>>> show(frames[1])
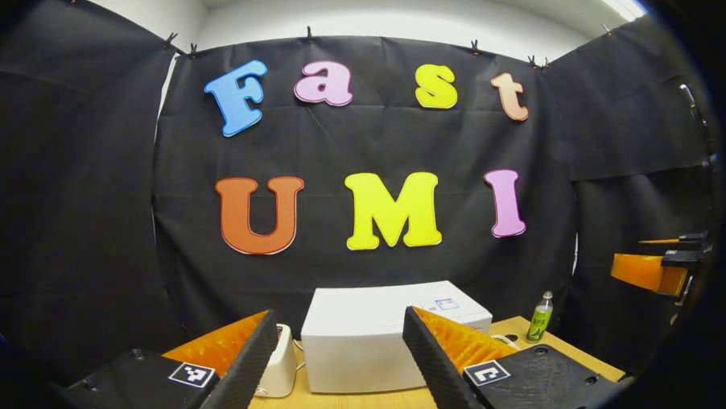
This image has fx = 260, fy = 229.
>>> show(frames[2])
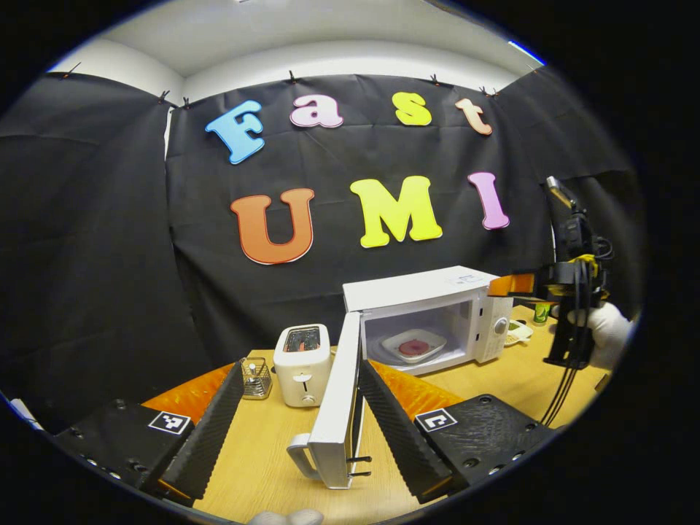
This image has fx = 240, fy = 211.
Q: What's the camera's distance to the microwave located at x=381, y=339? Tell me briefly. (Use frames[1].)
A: Somewhere near 0.416 metres.
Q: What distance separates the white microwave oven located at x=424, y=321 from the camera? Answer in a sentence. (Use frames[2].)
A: The white microwave oven located at x=424, y=321 sits about 0.642 metres away.
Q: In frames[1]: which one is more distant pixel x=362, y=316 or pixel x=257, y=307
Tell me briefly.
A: Looks like pixel x=257, y=307.
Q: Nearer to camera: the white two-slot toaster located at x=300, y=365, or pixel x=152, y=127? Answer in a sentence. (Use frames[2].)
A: The white two-slot toaster located at x=300, y=365 is closer to the camera.
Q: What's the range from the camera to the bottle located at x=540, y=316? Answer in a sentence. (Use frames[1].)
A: The depth is 0.536 metres.
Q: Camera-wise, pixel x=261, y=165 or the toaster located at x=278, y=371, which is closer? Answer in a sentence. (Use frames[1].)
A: That's the toaster located at x=278, y=371.
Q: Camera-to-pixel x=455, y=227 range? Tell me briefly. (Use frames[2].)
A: 0.855 metres from the camera.
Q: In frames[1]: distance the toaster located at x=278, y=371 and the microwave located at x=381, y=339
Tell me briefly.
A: Best guess: 0.230 metres.
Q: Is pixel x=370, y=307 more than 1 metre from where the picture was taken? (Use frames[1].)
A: No.
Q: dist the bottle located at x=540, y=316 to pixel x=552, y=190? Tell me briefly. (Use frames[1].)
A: roughly 0.608 metres
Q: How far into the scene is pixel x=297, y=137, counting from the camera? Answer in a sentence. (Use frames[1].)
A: That's 0.815 metres.
